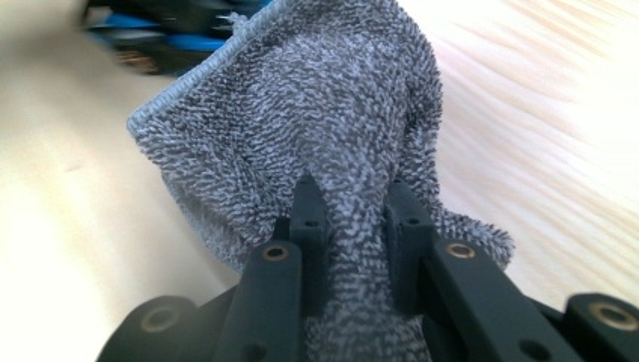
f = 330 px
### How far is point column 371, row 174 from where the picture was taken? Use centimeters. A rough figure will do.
Close to 8 centimeters.

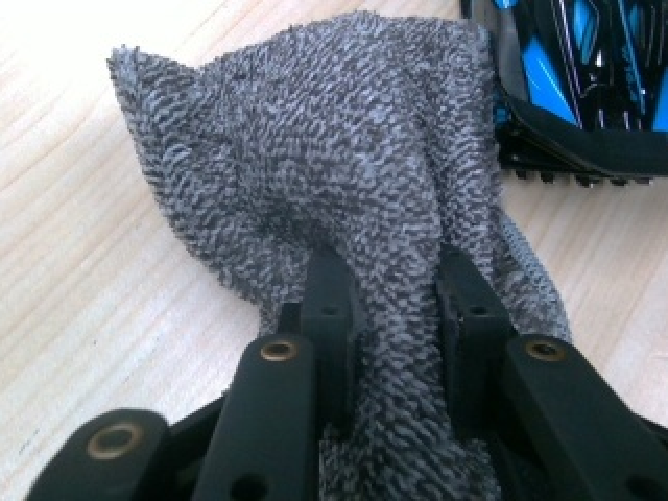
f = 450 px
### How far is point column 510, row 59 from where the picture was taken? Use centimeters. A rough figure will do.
Close to 12 centimeters.

